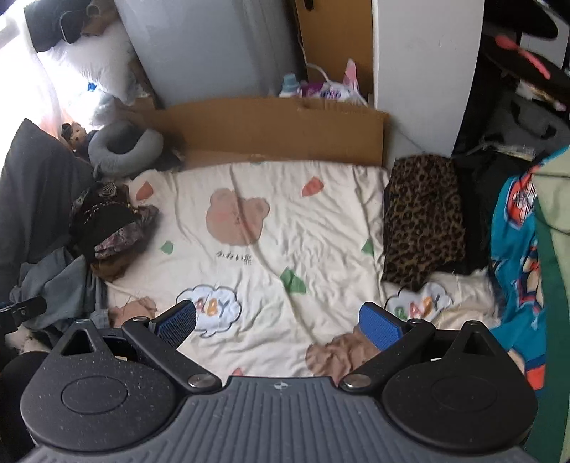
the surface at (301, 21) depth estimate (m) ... 0.636
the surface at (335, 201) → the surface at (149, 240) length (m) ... 0.545
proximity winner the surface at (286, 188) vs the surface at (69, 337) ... surface at (69, 337)
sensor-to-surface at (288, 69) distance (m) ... 0.744
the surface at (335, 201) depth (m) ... 0.683
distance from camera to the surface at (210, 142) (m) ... 0.915
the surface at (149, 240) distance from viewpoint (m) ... 0.723
